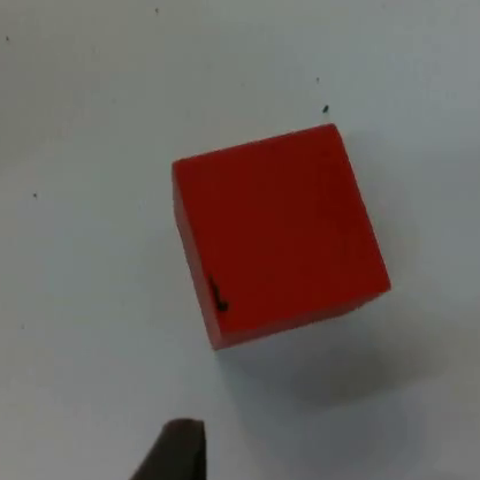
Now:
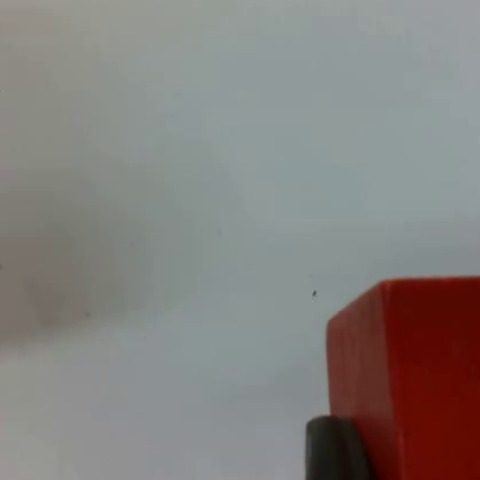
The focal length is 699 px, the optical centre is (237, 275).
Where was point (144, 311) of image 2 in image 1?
[8, 144]
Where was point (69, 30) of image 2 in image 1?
out of view
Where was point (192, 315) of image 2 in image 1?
[96, 148]
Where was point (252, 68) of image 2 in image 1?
out of view
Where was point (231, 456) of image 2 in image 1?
[177, 383]
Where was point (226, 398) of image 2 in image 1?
[162, 287]
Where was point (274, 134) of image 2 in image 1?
out of view
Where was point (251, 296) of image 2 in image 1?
[199, 110]
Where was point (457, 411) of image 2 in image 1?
moved
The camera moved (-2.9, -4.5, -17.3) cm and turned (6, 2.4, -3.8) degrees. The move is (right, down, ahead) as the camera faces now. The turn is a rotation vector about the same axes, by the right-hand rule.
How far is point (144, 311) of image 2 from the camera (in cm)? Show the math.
Match in image 1: (8, 144)
Lens distortion: small
Without the rotation = (8, 144) rotated by (-6, -2.4, 3.8) degrees = (-14, 201)
Parallax in x = -14 - 144 = -158 px
Pixels from centre = -14 - 237 = -251 px
Depth = (focal length * move right - pixels from centre * move ahead) / parallax = (699 * (-2.9) - (-251) * (-17.3)) / (-158) = (-2027.1 - 4342.3) / (-158) = -6369.4 / (-158) = 40.3 cm
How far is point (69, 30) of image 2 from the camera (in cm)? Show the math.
Match in image 1: out of view, so can't triangulate
Estimated depth ≈ 43.7 cm
